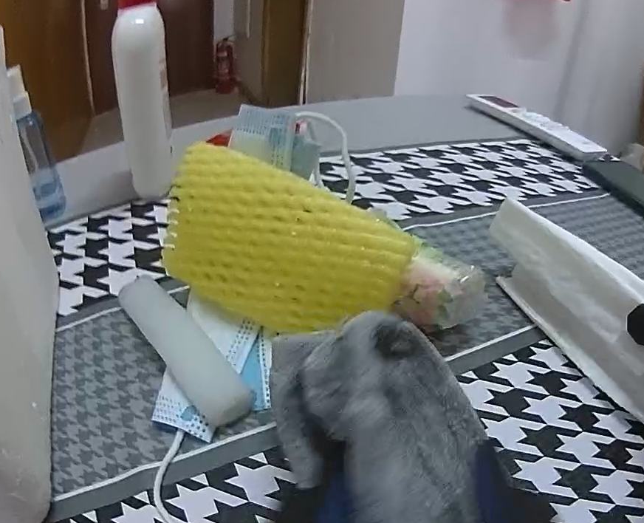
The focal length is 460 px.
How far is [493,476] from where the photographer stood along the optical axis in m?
0.089

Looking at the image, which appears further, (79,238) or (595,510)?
(79,238)

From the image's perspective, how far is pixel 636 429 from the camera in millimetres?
158

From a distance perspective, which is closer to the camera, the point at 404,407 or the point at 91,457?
the point at 404,407

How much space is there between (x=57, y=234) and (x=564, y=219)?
0.384m

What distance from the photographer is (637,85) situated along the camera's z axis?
1.683 m

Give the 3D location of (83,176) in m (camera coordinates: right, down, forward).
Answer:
(-0.232, -0.089, 0.392)

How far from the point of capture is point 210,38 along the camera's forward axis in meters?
3.379

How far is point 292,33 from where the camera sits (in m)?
2.537

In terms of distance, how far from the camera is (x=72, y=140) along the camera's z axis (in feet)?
7.908

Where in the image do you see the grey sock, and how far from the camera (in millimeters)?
[385,450], 110 millimeters

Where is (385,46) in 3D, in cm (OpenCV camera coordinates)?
(17.2, -70.4, 135.8)

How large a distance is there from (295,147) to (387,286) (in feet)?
0.246

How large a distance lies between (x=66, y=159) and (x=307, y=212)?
2.560m

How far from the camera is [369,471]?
0.353 ft

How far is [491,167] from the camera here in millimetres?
382

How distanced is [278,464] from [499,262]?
178mm

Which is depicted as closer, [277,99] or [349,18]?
[349,18]
